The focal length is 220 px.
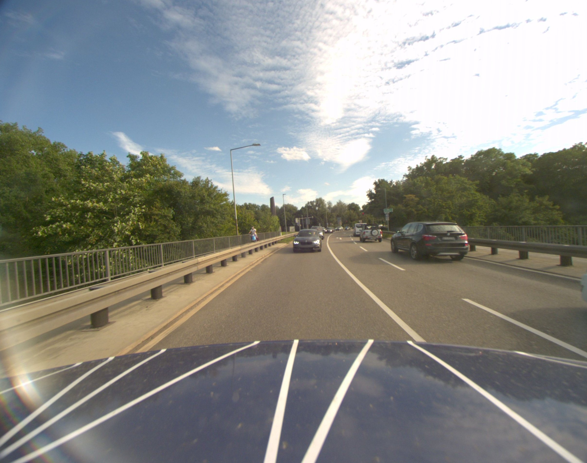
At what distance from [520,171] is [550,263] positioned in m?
46.3

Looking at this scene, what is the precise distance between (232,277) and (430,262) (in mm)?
7970

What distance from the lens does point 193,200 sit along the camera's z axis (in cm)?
1978

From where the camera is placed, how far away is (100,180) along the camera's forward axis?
14.8 meters

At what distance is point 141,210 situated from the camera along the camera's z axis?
16.2 m

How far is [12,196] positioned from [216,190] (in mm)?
18790

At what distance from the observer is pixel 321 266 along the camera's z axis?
9.29 metres

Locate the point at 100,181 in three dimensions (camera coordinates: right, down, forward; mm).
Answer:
(-12836, -3343, 14836)

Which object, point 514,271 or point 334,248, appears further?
point 334,248

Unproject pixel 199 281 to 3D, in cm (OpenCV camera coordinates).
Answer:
(-294, 155, 693)

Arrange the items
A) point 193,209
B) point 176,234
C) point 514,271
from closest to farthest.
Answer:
point 514,271, point 176,234, point 193,209

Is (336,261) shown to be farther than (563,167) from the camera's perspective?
No

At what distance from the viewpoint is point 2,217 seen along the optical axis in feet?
66.3

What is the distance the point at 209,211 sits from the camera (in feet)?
60.6

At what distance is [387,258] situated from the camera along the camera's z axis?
10857 millimetres

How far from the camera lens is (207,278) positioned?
721 centimetres

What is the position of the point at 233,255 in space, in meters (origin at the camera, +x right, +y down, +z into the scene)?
(-2.46, 0.96, 9.07)

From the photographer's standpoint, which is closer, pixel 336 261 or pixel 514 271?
pixel 514 271

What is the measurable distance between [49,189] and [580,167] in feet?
282

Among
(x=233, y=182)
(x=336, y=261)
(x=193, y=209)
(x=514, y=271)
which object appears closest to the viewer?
(x=514, y=271)

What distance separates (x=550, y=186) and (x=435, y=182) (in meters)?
29.2

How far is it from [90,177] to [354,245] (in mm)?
21469

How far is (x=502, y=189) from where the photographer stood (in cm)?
4719
